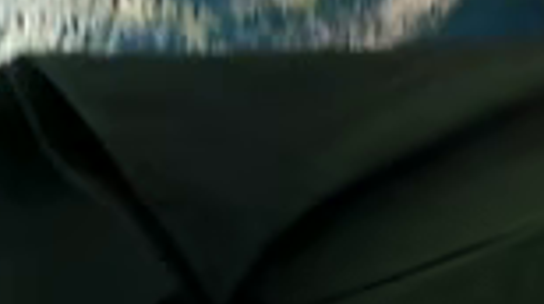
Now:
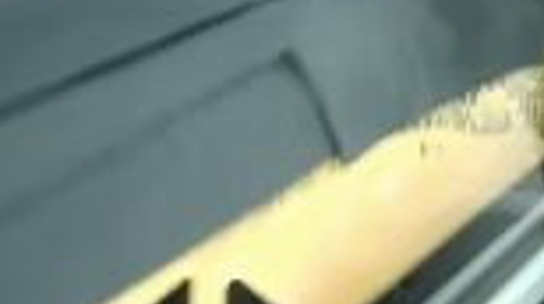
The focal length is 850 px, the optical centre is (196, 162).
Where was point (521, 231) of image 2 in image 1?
out of view
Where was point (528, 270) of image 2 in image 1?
out of view
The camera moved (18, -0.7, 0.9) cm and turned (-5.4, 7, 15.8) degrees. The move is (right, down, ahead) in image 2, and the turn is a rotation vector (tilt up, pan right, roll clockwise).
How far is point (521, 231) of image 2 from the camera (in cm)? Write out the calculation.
In image 1: out of view, so can't triangulate
Depth ~ 76.7 cm
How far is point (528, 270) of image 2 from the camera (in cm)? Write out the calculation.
In image 1: out of view, so can't triangulate
Depth ~ 77.3 cm
